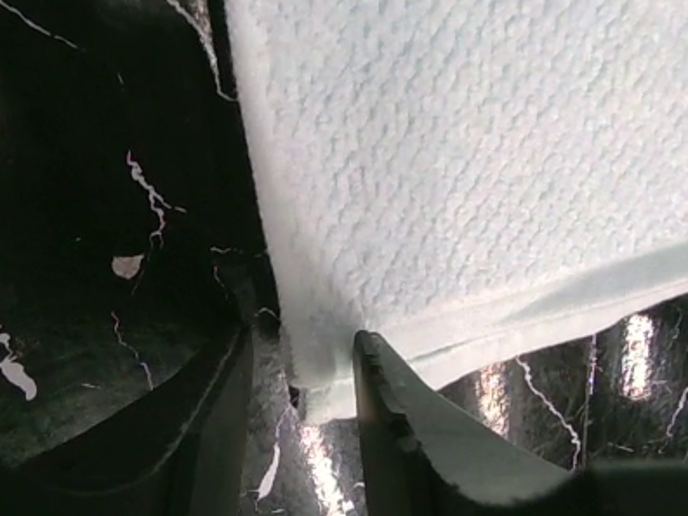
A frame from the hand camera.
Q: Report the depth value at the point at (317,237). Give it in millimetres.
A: Looks like 141 mm.
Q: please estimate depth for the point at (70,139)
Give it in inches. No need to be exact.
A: Around 5 in.
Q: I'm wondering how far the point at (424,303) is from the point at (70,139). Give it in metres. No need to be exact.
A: ~0.08 m
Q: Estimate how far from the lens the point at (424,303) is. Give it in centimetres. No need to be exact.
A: Approximately 16 cm.
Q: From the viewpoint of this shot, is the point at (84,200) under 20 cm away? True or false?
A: true
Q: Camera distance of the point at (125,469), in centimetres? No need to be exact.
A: Close to 7 cm.
